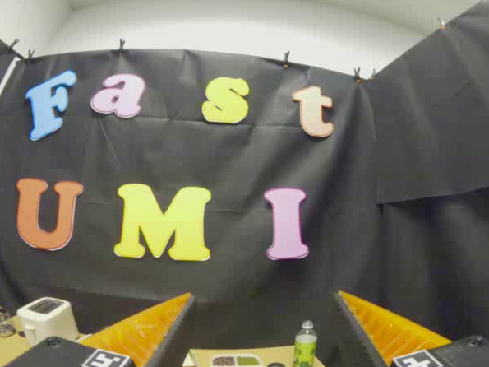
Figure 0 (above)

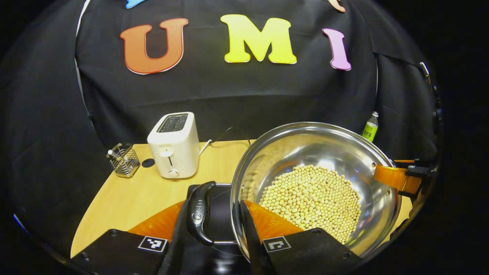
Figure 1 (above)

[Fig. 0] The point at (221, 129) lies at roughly 44.4 inches from the camera.
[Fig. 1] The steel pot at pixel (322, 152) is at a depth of 9.5 inches.
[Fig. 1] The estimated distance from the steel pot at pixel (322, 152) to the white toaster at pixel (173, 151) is 13.0 inches.
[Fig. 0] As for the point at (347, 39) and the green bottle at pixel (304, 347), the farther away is the point at (347, 39).
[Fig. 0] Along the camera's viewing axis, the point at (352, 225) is 40.6 inches out.
